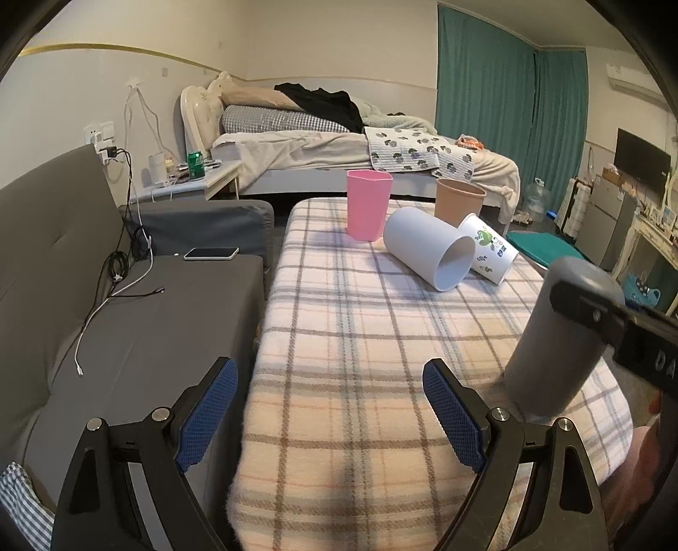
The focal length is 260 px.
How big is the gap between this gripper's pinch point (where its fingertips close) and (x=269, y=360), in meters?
0.085

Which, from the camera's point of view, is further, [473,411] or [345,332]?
[345,332]

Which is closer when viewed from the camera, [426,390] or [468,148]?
[426,390]

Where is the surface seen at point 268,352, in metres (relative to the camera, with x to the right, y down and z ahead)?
(-0.050, 0.050, 0.204)

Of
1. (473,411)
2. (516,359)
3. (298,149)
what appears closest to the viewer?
(473,411)

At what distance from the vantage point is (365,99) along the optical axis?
7.252 feet

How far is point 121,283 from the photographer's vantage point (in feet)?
1.936

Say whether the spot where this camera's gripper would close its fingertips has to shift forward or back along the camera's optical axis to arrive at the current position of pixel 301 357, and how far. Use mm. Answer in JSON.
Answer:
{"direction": "forward", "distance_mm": 71}

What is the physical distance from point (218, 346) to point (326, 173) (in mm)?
1135

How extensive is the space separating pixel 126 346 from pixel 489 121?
12.297ft

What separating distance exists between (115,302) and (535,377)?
81.3 centimetres

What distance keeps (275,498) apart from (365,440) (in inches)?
2.71

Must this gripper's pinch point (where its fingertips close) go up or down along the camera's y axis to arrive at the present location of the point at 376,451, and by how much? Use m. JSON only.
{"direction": "down", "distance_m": 0.067}

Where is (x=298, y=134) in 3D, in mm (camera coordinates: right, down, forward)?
(-168, -860, 1250)

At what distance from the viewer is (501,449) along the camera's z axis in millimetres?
51

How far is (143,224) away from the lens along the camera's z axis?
0.664 metres

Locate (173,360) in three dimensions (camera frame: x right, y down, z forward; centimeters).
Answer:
(-29.0, 13.0, 41.3)

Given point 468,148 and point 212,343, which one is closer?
point 212,343

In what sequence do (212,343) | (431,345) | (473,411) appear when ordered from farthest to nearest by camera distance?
(212,343) > (431,345) > (473,411)

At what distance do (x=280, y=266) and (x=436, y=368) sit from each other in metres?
0.243

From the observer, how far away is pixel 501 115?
7.174ft

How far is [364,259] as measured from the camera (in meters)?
0.325

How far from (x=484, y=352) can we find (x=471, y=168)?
58.93 inches

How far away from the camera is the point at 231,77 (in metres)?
1.469

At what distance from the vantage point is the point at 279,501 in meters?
0.112

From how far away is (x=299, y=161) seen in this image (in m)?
1.280

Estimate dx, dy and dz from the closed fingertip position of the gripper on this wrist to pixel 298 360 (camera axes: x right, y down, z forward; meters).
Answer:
(-0.024, 0.020, 0.069)
